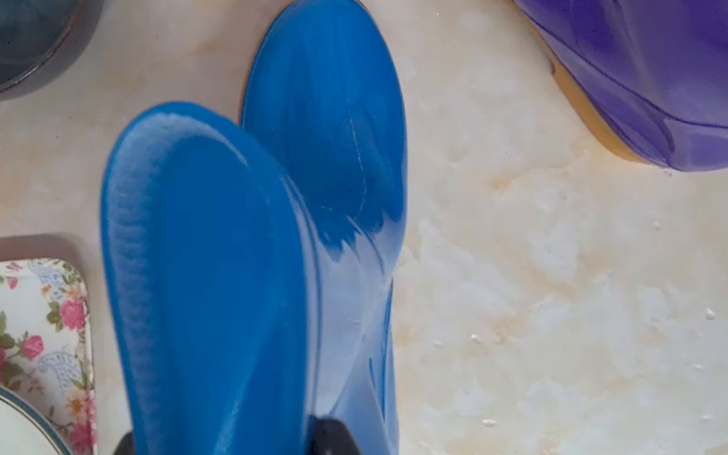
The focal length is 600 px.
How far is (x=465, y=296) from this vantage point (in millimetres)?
356

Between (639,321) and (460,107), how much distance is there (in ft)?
0.445

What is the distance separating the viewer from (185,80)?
1.115 feet

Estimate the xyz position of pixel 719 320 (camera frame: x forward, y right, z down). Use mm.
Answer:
(365, 172, 39)

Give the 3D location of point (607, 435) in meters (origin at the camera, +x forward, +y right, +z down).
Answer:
(0.363, 0.116, 0.095)

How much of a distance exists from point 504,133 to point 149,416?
29.9 cm

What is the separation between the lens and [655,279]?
36.2 centimetres

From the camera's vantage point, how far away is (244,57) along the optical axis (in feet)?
1.123

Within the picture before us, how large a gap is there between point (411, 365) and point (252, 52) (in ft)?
0.613

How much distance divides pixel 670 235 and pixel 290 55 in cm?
21.6

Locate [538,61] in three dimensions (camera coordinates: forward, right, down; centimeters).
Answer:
(35.5, 9.3, -8.9)

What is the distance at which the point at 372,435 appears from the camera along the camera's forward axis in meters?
0.190

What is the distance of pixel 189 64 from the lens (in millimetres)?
340

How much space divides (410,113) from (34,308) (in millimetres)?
246

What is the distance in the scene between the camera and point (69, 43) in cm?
27.8

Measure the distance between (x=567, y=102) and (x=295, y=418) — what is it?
30.4 centimetres

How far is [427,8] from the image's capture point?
0.349 meters

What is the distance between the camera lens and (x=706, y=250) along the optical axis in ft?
1.193
